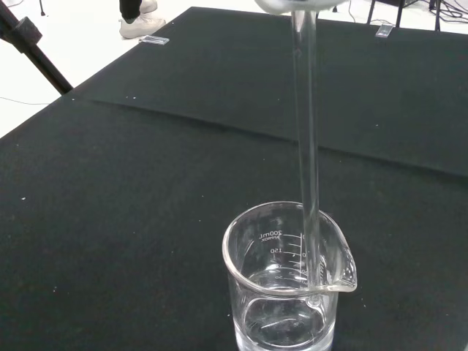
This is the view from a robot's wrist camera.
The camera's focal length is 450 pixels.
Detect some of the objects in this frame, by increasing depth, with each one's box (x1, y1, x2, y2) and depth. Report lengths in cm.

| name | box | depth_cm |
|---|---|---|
| clear glass beaker | [222, 202, 357, 351] | 25.4 |
| black tripod | [0, 0, 72, 94] | 57.3 |
| clear plastic clip | [375, 23, 393, 38] | 68.0 |
| clear plastic clip | [139, 35, 170, 45] | 70.7 |
| white shoe | [120, 14, 165, 39] | 256.3 |

